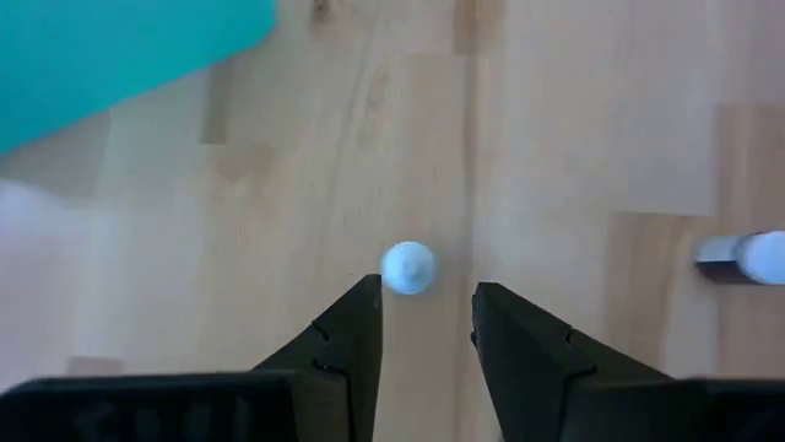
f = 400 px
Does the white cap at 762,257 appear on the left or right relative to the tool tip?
Right
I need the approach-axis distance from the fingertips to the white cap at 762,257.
0.022 metres
